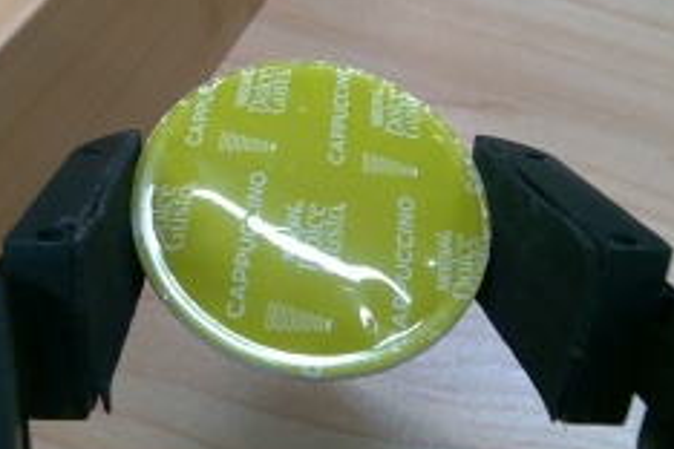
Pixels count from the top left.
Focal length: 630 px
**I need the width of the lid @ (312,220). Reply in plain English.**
The real-world width of the lid @ (312,220) is close to 4.6 cm.

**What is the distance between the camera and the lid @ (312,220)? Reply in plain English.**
Looking through the camera, the lid @ (312,220) is about 8.0 cm away.

